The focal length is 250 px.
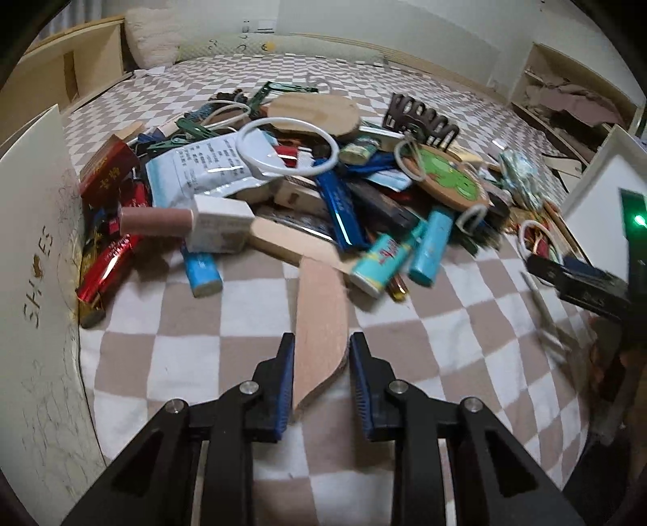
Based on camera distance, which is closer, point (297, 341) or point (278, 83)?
point (297, 341)

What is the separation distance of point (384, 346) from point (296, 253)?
7.7 cm

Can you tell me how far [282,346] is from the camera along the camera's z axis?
107 millimetres

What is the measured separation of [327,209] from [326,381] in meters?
0.12

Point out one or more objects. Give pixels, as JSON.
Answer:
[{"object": "white box wall marked SHOES", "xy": [36, 251]}]

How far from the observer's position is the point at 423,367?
0.408 feet

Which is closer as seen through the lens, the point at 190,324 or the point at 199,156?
the point at 190,324

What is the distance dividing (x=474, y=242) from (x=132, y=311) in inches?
10.33

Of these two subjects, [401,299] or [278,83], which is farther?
[278,83]

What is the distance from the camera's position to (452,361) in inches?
5.01

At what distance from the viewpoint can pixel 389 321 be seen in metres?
0.14

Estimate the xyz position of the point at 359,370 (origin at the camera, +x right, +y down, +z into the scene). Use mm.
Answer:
(15, 36, 92)

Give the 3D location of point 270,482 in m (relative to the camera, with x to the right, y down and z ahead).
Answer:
(-0.023, 0.092, 0.082)

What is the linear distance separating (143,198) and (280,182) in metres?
0.10

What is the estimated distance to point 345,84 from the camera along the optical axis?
1.478ft

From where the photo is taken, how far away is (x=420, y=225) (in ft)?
0.56

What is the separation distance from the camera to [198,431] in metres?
0.06

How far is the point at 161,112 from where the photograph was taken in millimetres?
298
